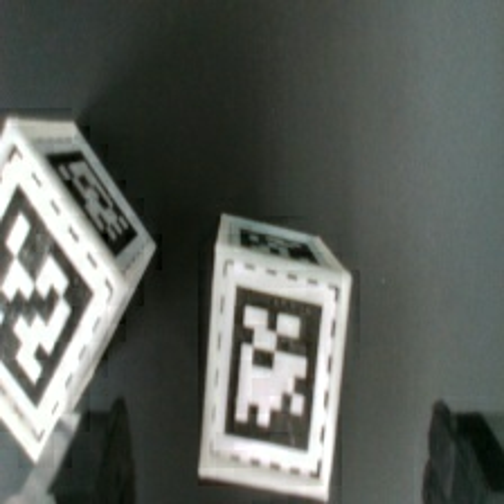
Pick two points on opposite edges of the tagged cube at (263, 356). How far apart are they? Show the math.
Actual size: about 3.0 cm
Edges: (208, 351), (340, 364)
Size in the image = sqrt((340 - 208)^2 + (364 - 351)^2) = 133 px
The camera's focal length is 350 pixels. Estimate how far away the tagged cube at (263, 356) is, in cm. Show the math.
Depth = focal length * actual size / size in the image = 350 * 3.0 / 133 = 7.9 cm
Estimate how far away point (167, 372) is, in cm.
10.9
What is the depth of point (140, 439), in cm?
11.1
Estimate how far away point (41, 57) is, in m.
0.10
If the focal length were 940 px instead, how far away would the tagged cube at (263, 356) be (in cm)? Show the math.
Depth = focal length * actual size / size in the image = 940 * 3.0 / 133 = 21.2 cm
